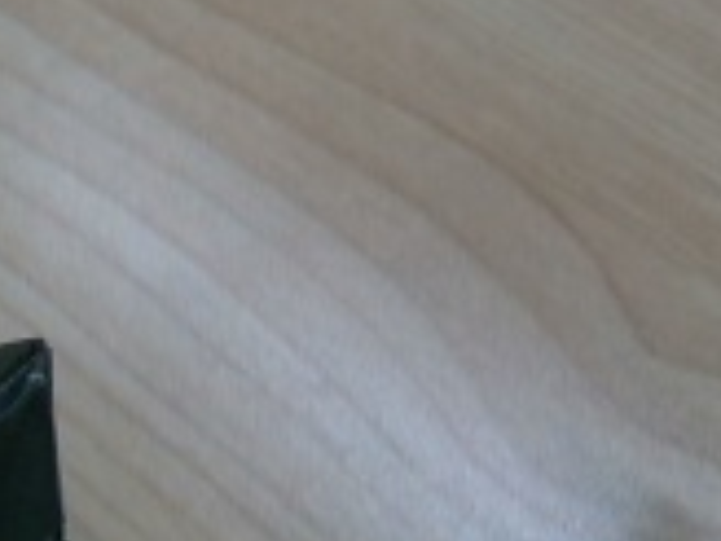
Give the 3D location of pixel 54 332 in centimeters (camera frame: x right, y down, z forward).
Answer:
(-4.5, 0.9, 14.1)

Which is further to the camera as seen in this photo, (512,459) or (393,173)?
(393,173)

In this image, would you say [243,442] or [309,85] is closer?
[243,442]

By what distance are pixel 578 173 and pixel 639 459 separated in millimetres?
46

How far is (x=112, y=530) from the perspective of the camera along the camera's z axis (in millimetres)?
128

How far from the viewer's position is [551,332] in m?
0.14

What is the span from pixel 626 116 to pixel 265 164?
0.06 metres

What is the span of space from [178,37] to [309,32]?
0.074ft

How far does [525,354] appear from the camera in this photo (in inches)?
5.41

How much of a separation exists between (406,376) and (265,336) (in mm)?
21

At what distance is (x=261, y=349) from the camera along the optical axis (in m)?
0.14

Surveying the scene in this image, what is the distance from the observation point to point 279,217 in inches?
5.87

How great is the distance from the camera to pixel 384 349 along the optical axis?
13.9 centimetres

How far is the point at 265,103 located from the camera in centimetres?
15.9

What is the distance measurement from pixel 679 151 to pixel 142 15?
93mm

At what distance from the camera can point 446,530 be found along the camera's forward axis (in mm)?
126

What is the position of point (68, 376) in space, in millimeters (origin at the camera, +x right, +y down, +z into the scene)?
(-43, 16, 138)

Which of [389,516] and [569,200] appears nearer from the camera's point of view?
[389,516]

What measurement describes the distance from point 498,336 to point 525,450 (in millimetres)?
17

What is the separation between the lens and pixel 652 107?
15.7 centimetres

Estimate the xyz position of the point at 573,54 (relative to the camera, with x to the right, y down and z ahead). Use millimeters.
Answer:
(35, -36, 162)
